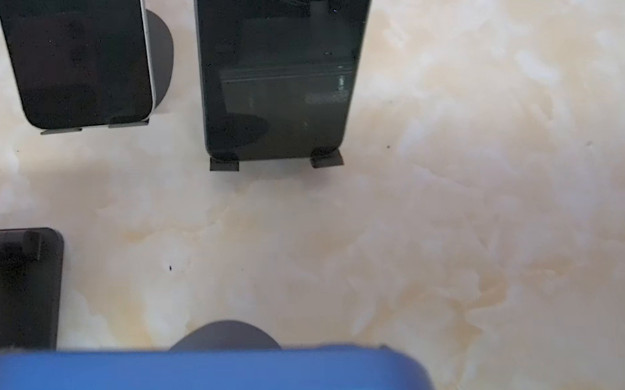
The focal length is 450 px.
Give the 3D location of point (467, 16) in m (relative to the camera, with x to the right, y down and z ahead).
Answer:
(0.093, -0.106, 0.302)

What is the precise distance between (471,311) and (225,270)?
4.81 inches

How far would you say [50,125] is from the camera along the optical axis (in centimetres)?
20.7

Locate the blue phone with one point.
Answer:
[190,380]

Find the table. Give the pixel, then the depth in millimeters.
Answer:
(590, 66), 306 millimeters

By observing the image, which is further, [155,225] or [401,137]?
[401,137]

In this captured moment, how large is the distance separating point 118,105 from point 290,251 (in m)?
0.116

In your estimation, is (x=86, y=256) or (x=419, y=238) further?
(x=419, y=238)

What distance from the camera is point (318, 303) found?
24.8 cm

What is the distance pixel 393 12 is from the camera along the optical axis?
0.295 meters

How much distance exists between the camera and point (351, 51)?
0.198 metres

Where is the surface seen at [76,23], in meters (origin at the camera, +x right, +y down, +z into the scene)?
(-0.110, -0.075, 0.184)

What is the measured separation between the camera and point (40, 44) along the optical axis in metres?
0.184

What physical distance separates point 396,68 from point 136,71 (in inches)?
6.23

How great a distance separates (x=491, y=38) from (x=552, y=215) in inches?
3.99

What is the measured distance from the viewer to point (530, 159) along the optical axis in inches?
11.23

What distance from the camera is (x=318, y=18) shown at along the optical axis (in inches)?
7.18

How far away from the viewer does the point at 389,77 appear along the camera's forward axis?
11.18 inches

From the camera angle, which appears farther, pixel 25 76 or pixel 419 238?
pixel 419 238
